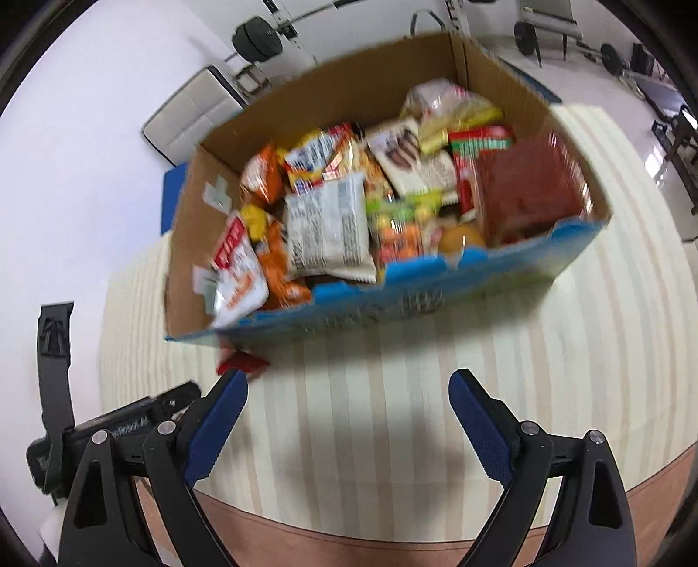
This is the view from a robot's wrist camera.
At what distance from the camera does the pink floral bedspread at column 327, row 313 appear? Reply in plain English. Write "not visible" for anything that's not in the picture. not visible
In this picture, how far from the camera is the box at column 349, row 87? Reply in plain English. Write "not visible" for anything that's not in the picture. About 0.238 meters from the camera.
